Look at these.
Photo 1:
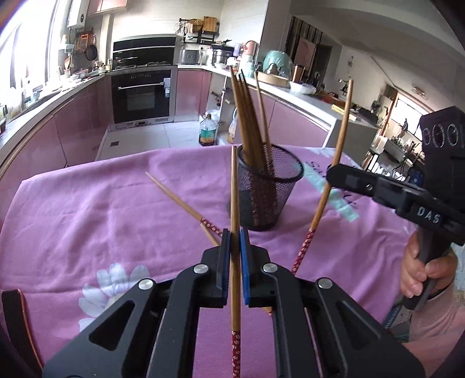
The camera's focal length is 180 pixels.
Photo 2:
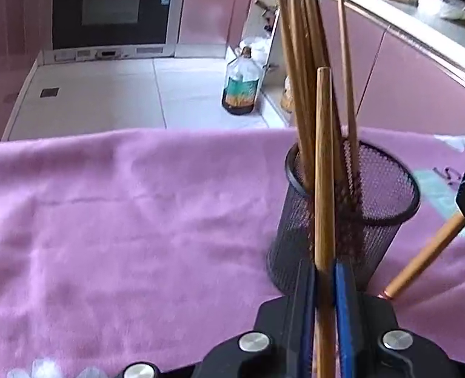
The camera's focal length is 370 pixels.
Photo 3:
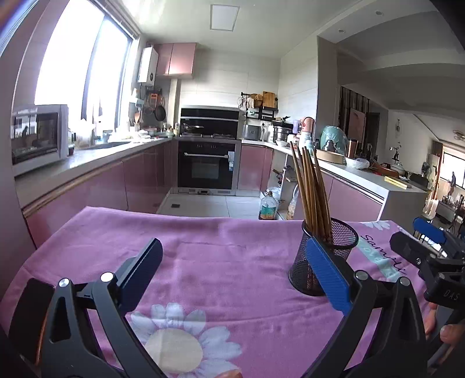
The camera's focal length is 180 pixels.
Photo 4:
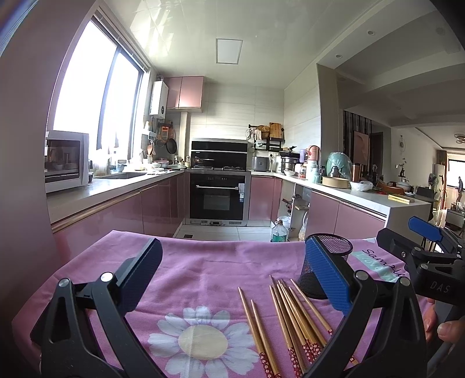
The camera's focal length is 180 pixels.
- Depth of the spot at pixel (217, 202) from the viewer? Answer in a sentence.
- The camera is separated from the spot at pixel (217, 202) by 244.5 centimetres.
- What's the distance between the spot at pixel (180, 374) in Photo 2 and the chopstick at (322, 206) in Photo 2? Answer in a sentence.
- The actual distance between the spot at pixel (180, 374) in Photo 2 and the chopstick at (322, 206) in Photo 2 is close to 7.7 centimetres.
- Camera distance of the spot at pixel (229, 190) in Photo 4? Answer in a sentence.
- The spot at pixel (229, 190) in Photo 4 appears at a camera distance of 242.7 centimetres.
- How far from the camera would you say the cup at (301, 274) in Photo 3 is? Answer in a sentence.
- From the lens, the cup at (301, 274) in Photo 3 is about 22.2 centimetres away.
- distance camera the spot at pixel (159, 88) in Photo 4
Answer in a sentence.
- Seen from the camera, the spot at pixel (159, 88) in Photo 4 lies at a depth of 211.1 centimetres.
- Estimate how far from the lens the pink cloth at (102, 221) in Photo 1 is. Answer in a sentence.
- The estimated depth of the pink cloth at (102, 221) in Photo 1 from the camera is 19.6 centimetres.
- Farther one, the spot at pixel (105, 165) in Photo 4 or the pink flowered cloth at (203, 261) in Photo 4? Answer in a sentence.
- For the spot at pixel (105, 165) in Photo 4 versus the pink flowered cloth at (203, 261) in Photo 4, the deeper object is the spot at pixel (105, 165) in Photo 4.
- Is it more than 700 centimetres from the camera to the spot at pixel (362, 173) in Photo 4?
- nope
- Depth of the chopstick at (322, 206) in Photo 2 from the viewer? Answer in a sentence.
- The chopstick at (322, 206) in Photo 2 has a depth from the camera of 12.8 centimetres.
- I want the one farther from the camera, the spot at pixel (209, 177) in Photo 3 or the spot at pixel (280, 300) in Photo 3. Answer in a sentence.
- Out of the spot at pixel (209, 177) in Photo 3 and the spot at pixel (280, 300) in Photo 3, the one further from the camera is the spot at pixel (209, 177) in Photo 3.
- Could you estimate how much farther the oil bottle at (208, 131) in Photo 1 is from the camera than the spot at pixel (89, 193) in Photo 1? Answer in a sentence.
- The front-to-back separation from the spot at pixel (89, 193) in Photo 1 back to the oil bottle at (208, 131) in Photo 1 is 148.9 centimetres.
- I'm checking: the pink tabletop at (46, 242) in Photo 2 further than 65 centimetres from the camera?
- nope
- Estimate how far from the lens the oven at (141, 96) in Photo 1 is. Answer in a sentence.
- The scene depth at the oven at (141, 96) in Photo 1 is 175.6 centimetres.
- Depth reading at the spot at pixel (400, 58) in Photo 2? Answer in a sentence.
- The spot at pixel (400, 58) in Photo 2 sits 85.4 centimetres from the camera.
